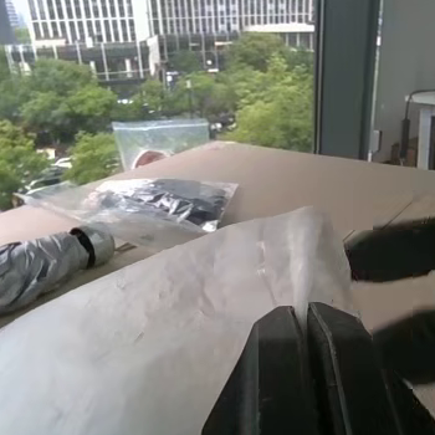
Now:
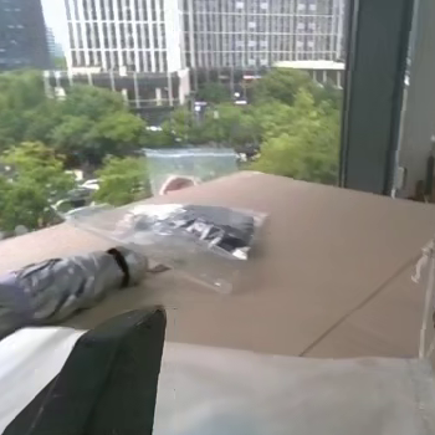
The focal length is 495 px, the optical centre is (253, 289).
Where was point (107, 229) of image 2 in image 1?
[71, 208]
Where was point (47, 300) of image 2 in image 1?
[8, 286]
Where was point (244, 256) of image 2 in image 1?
[213, 229]
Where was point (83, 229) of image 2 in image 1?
[46, 209]
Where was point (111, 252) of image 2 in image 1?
[74, 233]
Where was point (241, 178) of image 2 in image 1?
[213, 149]
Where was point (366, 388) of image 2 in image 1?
hidden
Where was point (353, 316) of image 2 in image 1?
hidden
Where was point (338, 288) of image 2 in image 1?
hidden
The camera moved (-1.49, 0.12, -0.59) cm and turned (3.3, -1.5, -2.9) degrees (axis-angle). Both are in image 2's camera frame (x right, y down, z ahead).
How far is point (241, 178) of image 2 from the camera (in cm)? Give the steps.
In image 1: (213, 149)
Lens distortion: small
Corrected for the turn = (213, 149) rotated by (-3.3, 1.5, 2.9) degrees = (233, 178)
Shift in x = 233 − 241 = -8 px, too small to triangulate
Depth ≈ 80.2 cm
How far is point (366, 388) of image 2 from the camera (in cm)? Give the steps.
In image 1: hidden, so can't triangulate
Depth ≈ 29.8 cm
